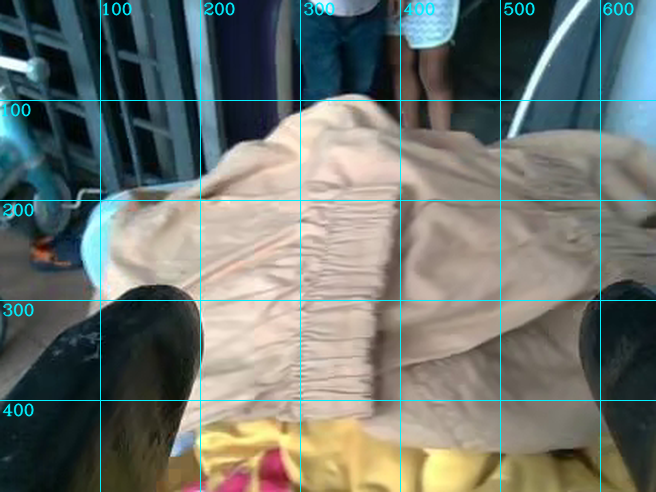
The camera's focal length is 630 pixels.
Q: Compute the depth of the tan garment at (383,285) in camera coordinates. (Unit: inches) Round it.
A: around 9in
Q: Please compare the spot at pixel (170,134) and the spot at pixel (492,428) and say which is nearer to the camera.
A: the spot at pixel (492,428)
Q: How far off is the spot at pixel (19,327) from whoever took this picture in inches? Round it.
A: around 43in
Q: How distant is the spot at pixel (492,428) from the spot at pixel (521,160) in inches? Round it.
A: around 5in
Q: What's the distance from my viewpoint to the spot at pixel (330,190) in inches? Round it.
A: around 10in
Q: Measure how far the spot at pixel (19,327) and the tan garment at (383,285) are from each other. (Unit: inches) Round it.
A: around 41in
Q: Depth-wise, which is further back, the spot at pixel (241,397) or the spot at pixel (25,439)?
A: the spot at pixel (241,397)
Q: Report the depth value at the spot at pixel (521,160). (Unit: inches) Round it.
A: around 11in
